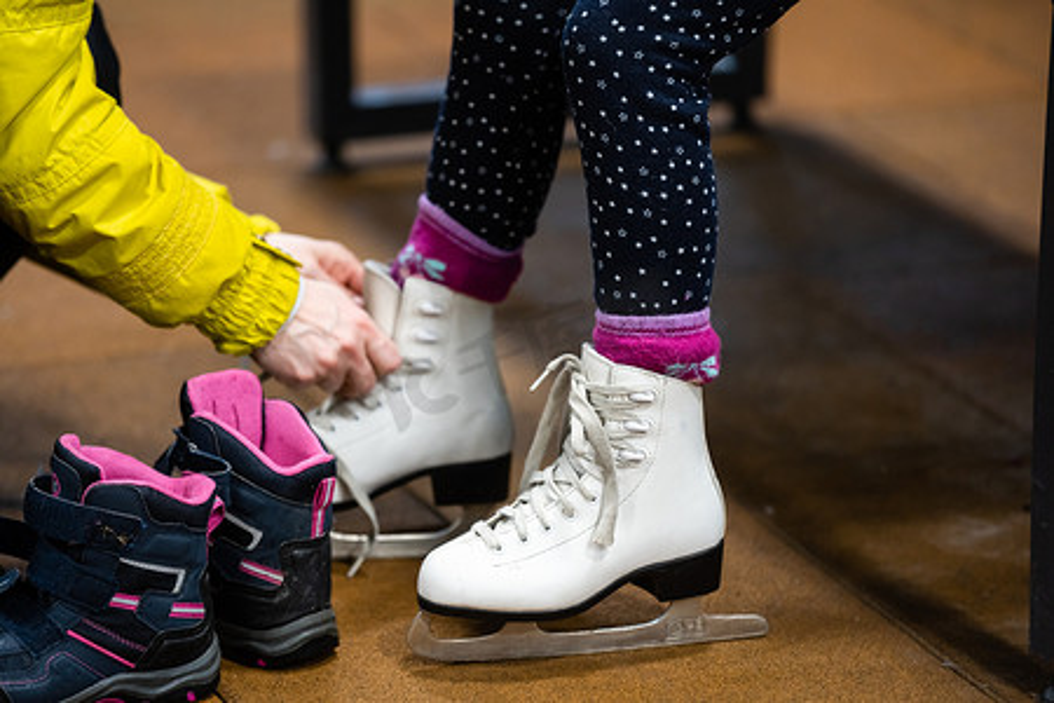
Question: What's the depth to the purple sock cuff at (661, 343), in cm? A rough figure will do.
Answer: 157

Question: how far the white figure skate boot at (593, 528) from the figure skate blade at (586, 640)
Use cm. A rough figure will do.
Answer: 7

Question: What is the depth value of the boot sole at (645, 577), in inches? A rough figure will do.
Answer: 64

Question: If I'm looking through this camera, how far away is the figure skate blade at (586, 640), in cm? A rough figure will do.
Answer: 161

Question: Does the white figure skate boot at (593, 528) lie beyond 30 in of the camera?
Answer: Yes.

